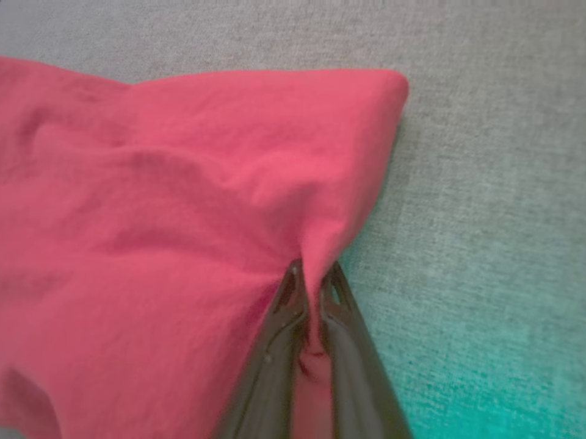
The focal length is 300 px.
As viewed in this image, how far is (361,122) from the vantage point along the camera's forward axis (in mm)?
89

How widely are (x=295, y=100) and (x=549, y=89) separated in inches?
3.19

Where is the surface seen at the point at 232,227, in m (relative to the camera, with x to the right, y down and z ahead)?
(-0.019, 0.003, 0.098)

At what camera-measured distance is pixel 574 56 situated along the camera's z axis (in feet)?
0.306

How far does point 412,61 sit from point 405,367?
107mm

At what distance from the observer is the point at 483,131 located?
9.5 cm

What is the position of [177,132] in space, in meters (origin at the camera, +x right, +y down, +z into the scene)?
(-0.041, -0.031, 0.112)

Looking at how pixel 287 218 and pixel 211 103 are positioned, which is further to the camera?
pixel 211 103

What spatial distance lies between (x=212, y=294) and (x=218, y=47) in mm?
125

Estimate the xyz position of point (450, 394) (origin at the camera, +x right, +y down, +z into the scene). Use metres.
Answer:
(0.043, 0.048, 0.076)

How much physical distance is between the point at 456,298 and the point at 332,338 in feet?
0.133

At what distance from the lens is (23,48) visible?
0.816ft

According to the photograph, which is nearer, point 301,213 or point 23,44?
point 301,213

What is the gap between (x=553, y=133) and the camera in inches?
3.43

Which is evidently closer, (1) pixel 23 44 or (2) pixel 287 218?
(2) pixel 287 218

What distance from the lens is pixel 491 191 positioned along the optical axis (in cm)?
8.8

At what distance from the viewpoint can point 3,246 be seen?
0.118 meters

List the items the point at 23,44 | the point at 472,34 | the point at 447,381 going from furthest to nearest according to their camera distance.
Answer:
the point at 23,44 > the point at 472,34 > the point at 447,381

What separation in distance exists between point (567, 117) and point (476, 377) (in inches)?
3.26

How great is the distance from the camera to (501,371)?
2.88 inches

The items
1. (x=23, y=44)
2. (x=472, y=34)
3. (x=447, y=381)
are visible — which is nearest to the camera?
(x=447, y=381)

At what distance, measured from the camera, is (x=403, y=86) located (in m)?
0.095

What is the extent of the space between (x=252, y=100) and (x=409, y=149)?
0.055 m
